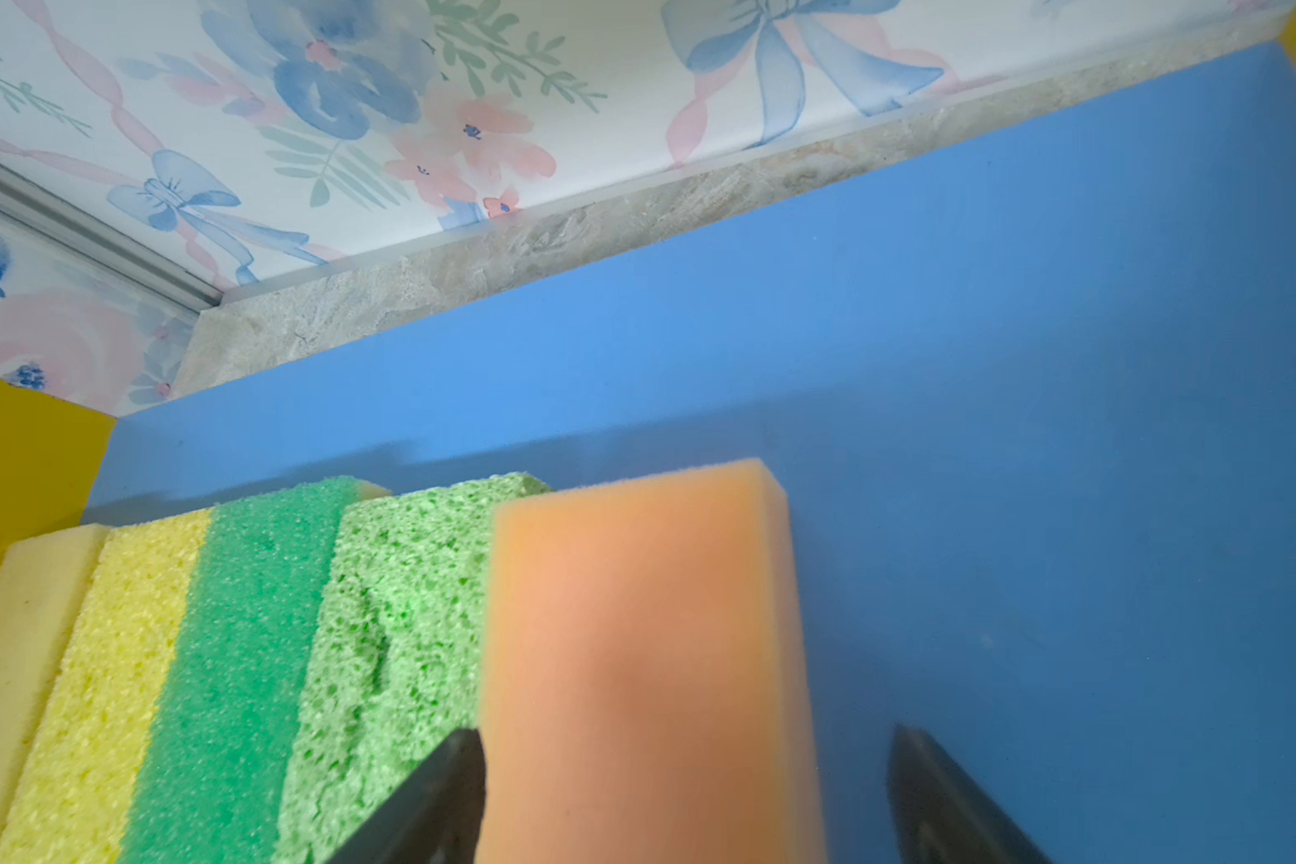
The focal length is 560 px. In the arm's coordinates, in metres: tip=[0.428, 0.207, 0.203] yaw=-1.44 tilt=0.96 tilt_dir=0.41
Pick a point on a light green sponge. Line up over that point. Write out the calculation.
Light green sponge: pixel (396, 633)
Where the gripper would land: (702, 756)
Error right in the picture ≈ -0.092 m
Error up in the picture ≈ 0.027 m
Picture right, in the arm's axes = (cos(yaw), sin(yaw)) = (cos(-1.44), sin(-1.44)) = (0.130, -0.991)
Picture up, in the arm's axes = (-sin(yaw), cos(yaw)) = (0.991, 0.130)
Move = error right · picture right + error up · picture up = -0.092 · (0.130, -0.991) + 0.027 · (0.991, 0.130) = (0.015, 0.095) m
Target = tip + move = (0.428, 0.207) + (0.015, 0.095) = (0.443, 0.302) m
Length of the move = √(0.015² + 0.095²) = 0.096 m
Lined up to begin with (within 0.02 m)? 0.096 ≥ 0.02, so no
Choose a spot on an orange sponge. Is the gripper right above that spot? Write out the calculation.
Orange sponge: pixel (637, 617)
Where the gripper would land: (702, 756)
Error right in the picture ≈ -0.014 m
Error up in the picture ≈ 0.024 m
Picture right, in the arm's axes = (cos(yaw), sin(yaw)) = (cos(-1.44), sin(-1.44)) = (0.130, -0.991)
Picture up, in the arm's axes = (-sin(yaw), cos(yaw)) = (0.991, 0.130)
Move = error right · picture right + error up · picture up = -0.014 · (0.130, -0.991) + 0.024 · (0.991, 0.130) = (0.022, 0.017) m
Target = tip + move = (0.428, 0.207) + (0.022, 0.017) = (0.450, 0.224) m
Length of the move = √(0.022² + 0.017²) = 0.028 m
Lined up (within 0.02 m)? 0.028 ≥ 0.02, so no
